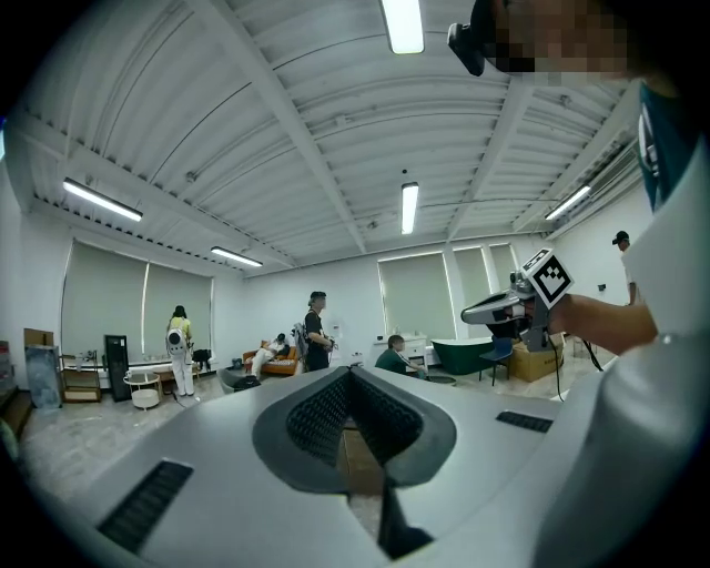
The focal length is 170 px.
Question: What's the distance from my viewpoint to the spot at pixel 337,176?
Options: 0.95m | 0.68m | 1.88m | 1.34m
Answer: 1.88m

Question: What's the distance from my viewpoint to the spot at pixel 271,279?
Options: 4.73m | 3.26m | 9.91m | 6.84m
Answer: 4.73m

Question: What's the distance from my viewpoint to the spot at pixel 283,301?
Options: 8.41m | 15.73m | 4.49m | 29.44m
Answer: 4.49m

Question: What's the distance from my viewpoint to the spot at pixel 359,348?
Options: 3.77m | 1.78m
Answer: 3.77m

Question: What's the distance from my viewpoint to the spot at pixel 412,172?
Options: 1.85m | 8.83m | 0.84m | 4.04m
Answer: 1.85m

